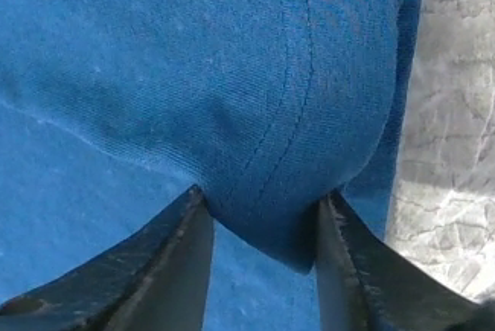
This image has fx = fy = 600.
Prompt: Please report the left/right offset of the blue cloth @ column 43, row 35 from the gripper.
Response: left 6.1cm

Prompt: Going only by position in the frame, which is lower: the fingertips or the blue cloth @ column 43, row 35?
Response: the fingertips

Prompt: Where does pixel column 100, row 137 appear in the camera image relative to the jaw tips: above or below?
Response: above

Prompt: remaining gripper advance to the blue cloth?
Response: 4.2cm

